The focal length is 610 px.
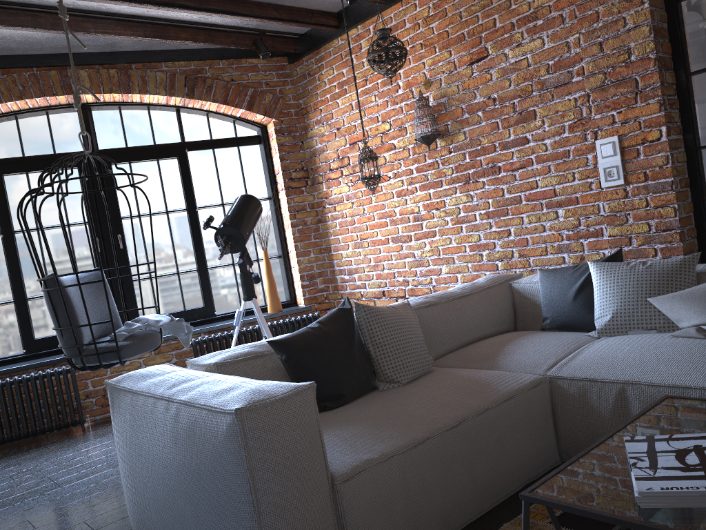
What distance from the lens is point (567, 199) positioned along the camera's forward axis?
3.49 metres

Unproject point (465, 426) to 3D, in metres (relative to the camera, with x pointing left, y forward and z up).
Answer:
(-0.39, 2.09, -0.54)

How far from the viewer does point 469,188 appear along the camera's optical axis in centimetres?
400

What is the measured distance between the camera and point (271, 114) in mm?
5119

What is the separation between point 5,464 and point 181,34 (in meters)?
3.09

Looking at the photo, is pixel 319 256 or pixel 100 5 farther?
pixel 319 256

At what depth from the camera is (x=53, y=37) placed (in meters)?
4.22

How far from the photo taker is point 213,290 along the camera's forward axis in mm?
41867

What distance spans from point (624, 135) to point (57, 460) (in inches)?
147

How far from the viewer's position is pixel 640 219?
3196 mm

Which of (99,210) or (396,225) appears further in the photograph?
(99,210)

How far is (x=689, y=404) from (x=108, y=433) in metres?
3.61

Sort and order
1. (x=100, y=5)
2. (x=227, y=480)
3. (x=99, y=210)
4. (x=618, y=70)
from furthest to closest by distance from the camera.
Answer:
(x=99, y=210)
(x=100, y=5)
(x=618, y=70)
(x=227, y=480)

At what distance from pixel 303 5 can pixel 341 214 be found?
1.60m

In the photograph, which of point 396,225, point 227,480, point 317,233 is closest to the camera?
point 227,480

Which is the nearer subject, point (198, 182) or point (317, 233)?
point (317, 233)

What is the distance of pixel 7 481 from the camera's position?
11.3ft

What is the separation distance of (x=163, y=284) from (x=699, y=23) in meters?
40.7

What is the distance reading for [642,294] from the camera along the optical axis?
2.69m

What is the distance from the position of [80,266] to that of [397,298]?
38859mm

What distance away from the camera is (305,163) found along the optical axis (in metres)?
5.27

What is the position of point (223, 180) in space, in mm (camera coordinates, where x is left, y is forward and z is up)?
(8904, 41888, 6058)

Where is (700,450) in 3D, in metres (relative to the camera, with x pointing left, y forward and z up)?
(-0.77, 1.35, -0.40)
